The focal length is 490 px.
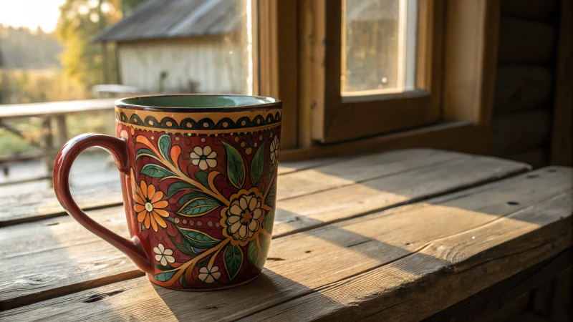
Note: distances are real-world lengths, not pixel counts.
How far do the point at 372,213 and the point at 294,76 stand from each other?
1.31 ft

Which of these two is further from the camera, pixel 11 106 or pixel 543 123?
pixel 11 106

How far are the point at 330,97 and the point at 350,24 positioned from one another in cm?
19

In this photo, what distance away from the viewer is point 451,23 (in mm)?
1250

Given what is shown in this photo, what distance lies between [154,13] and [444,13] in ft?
13.4

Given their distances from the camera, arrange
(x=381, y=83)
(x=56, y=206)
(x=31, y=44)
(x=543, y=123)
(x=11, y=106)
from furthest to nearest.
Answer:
(x=31, y=44) → (x=11, y=106) → (x=543, y=123) → (x=381, y=83) → (x=56, y=206)

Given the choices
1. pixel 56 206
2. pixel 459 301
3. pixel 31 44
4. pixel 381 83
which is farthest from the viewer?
pixel 31 44

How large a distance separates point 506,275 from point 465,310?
0.23 ft

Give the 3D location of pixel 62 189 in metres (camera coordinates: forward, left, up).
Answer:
(0.37, 0.17, -0.02)

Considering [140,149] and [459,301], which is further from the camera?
[459,301]

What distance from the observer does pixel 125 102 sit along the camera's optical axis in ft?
1.35

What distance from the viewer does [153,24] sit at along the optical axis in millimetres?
4602

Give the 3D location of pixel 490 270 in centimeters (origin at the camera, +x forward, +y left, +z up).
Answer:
(54, -23, -12)

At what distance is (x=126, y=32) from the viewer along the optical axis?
483cm

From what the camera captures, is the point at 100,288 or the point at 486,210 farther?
the point at 486,210

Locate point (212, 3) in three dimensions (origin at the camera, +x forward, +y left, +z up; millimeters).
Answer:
(3256, 493, 1045)

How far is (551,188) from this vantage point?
2.55ft

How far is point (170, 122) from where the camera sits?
0.36m

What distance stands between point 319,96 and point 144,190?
2.00ft

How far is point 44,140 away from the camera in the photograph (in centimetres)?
340

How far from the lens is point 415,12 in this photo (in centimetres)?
121

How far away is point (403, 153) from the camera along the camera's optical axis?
1.03 metres

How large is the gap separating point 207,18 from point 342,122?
2.16 m
